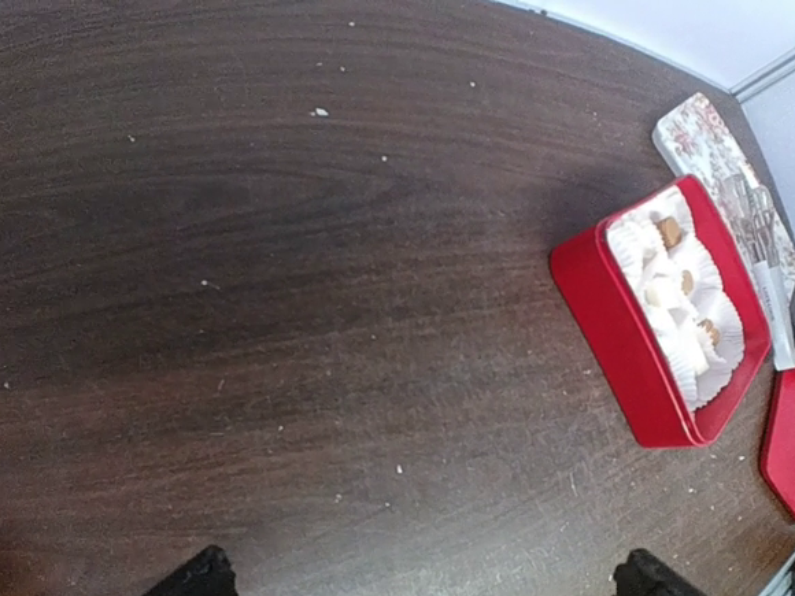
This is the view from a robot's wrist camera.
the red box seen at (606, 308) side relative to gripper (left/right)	right
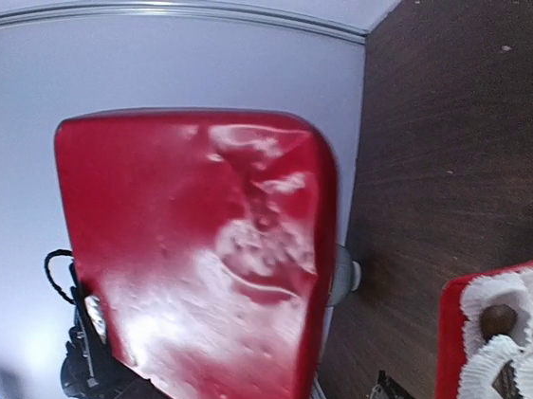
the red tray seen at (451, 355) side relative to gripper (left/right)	right
